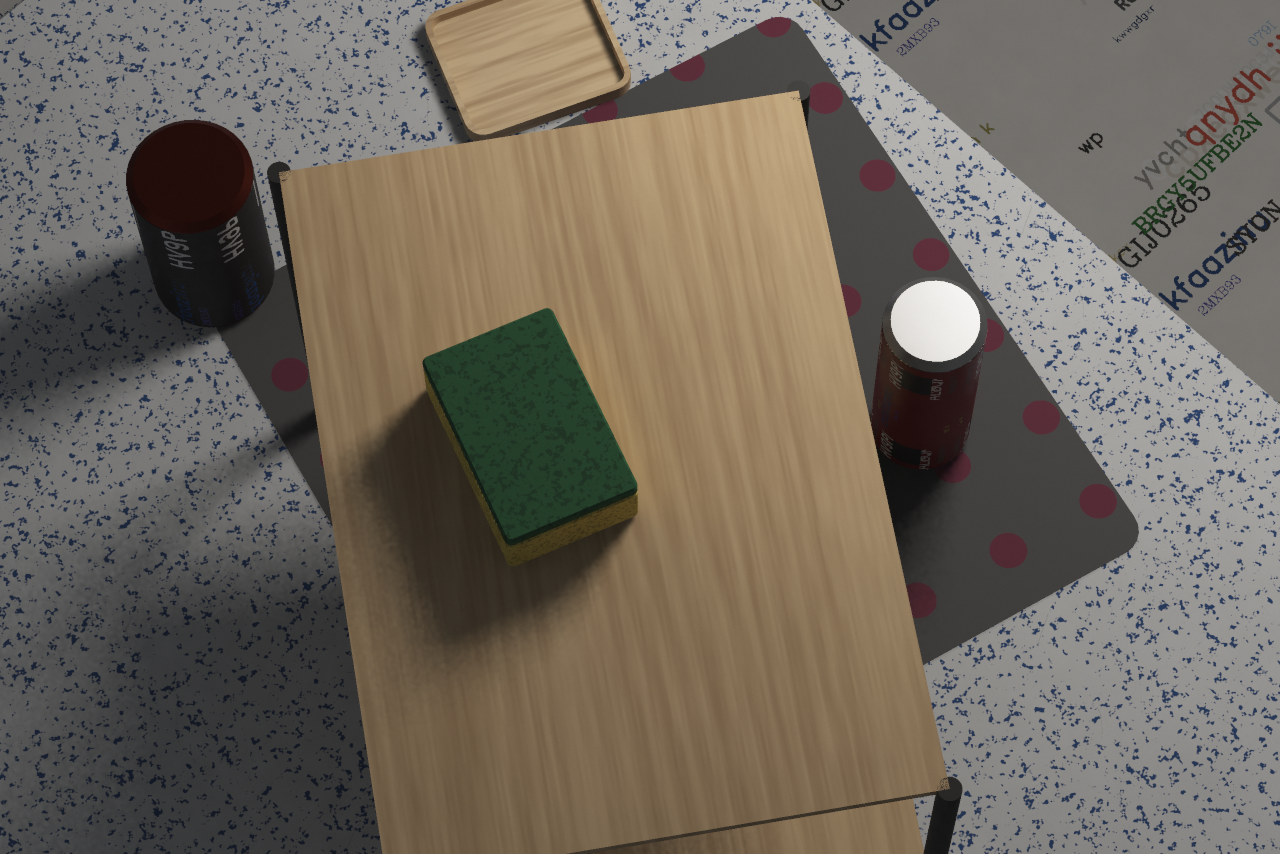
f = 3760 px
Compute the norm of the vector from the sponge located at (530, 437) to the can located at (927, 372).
0.29m
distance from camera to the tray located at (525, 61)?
2.10m
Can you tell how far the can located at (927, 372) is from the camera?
1.88m
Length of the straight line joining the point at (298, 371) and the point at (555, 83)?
0.22m
